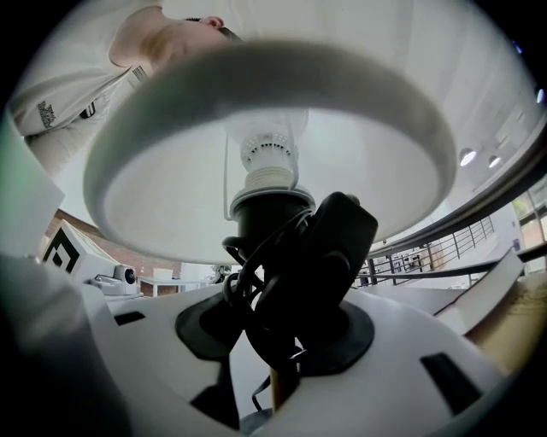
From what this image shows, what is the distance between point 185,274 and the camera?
3027 millimetres
